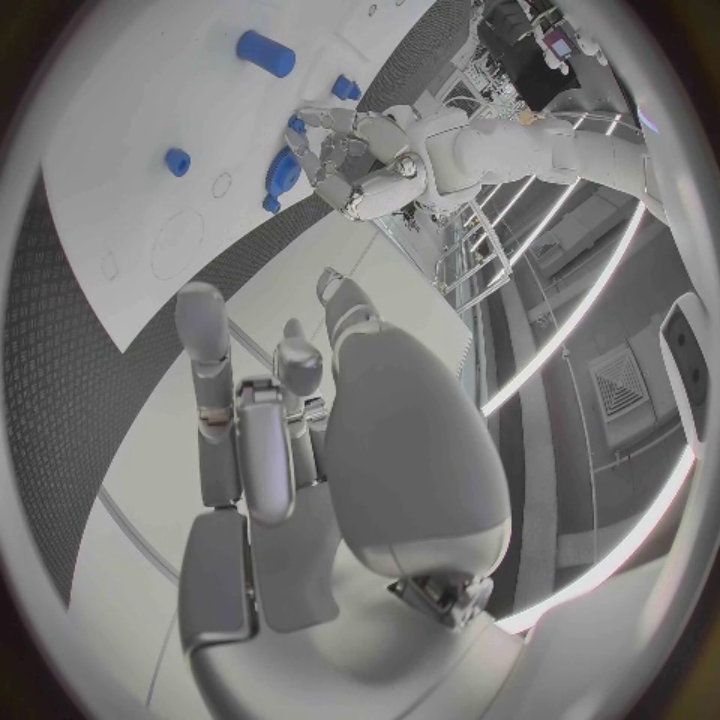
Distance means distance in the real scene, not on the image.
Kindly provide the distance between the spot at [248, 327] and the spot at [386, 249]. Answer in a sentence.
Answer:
The 3D distance between the spot at [248, 327] and the spot at [386, 249] comes to 94 cm.
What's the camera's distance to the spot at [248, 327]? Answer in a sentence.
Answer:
The camera is separated from the spot at [248, 327] by 100 cm.
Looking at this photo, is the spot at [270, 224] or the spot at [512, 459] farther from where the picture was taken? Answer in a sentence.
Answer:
Looking at the spot at [270, 224] and the spot at [512, 459], the one further back is the spot at [512, 459].
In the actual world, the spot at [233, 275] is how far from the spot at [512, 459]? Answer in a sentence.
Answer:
The distance from the spot at [233, 275] to the spot at [512, 459] is 271 cm.
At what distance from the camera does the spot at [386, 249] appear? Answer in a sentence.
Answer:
From where the picture was taken, the spot at [386, 249] is about 127 cm away.
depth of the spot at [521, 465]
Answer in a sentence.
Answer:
The image puts the spot at [521, 465] at a depth of 169 cm.
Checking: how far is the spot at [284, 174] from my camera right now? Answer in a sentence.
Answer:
The camera is separated from the spot at [284, 174] by 21 cm.
